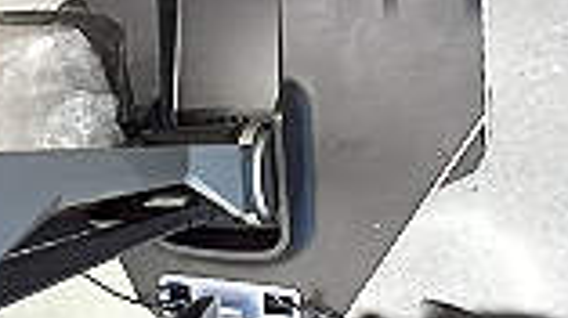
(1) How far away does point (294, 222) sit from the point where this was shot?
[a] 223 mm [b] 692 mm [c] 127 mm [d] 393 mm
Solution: d
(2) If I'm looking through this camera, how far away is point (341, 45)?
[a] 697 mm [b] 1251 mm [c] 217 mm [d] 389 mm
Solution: d
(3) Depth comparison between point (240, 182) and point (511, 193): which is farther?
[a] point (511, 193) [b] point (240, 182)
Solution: a
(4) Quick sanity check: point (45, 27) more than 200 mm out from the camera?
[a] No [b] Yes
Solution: b
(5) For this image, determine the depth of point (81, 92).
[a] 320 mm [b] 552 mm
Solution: a
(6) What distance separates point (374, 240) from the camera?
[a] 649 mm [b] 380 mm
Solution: b
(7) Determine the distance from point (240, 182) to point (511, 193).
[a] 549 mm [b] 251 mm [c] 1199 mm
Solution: a
